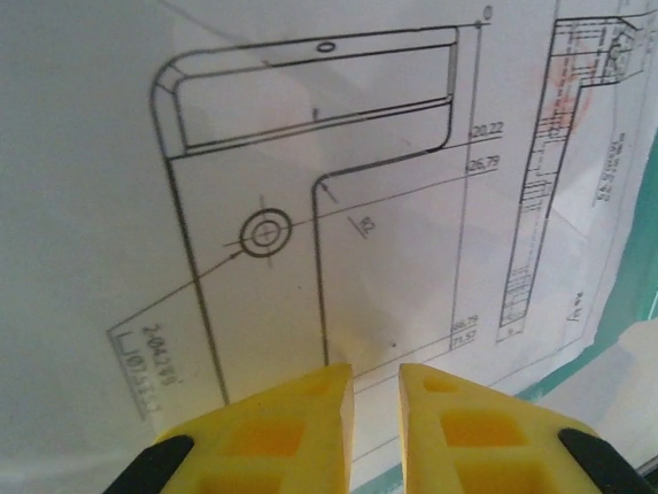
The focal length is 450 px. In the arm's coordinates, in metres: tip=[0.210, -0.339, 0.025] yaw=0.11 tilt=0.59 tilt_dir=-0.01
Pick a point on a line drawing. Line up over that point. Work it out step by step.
Line drawing: pixel (346, 172)
Spot straight below the gripper: (358, 365)
Error right in the picture ≈ -0.001 m
Error up in the picture ≈ 0.045 m
Picture right, in the arm's axes = (cos(yaw), sin(yaw)) = (cos(0.11), sin(0.11)) = (0.994, 0.110)
Picture up, in the arm's axes = (-sin(yaw), cos(yaw)) = (-0.110, 0.994)
Move = error right × picture right + error up × picture up = -0.001 × (0.994, 0.110) + 0.045 × (-0.110, 0.994) = (-0.006, 0.045) m
Target = tip + move = (0.210, -0.339) + (-0.006, 0.045) = (0.204, -0.294) m
Distance to move = √((-0.006)² + 0.045²) = 0.045 m
Already lined up (within 0.02 m)? 0.045 ≥ 0.02, so no
